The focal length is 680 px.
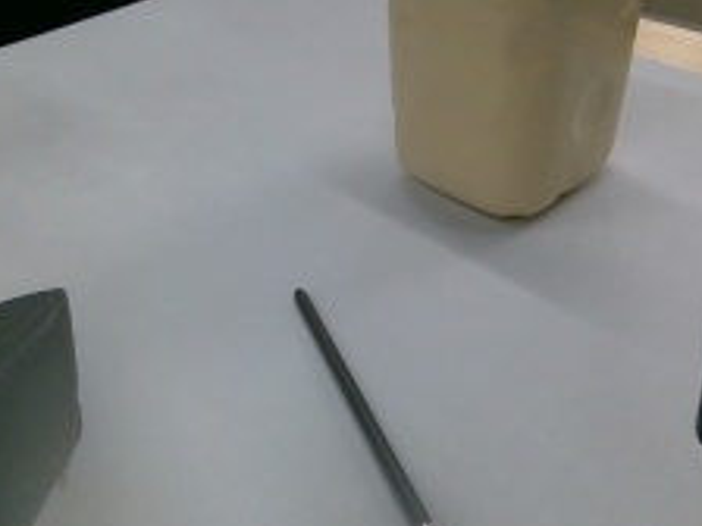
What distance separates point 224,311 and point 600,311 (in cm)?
14.6

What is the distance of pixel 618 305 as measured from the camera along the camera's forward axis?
262 millimetres

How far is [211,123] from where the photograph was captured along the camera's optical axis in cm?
40.1

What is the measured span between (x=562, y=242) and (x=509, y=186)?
1.33 inches

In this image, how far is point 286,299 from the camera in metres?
0.280

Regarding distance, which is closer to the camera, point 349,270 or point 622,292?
point 622,292

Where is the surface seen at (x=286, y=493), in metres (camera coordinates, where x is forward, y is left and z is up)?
(0.211, 0.020, -0.072)

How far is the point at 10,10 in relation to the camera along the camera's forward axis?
2.391 ft

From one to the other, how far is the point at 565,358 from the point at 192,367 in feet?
0.447

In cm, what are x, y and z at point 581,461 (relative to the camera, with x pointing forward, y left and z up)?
(21.2, -7.1, -6.2)

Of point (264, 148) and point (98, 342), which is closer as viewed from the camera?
point (98, 342)

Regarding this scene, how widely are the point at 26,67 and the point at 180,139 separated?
0.622 feet

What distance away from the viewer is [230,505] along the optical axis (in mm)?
209

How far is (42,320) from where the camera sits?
7.5 cm

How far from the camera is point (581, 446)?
216 millimetres

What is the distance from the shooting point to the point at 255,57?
1.543ft

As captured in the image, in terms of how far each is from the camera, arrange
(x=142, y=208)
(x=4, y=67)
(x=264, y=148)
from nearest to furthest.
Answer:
(x=142, y=208) < (x=264, y=148) < (x=4, y=67)

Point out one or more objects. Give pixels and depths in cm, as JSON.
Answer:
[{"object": "brush", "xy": [383, 455], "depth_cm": 21.6}]
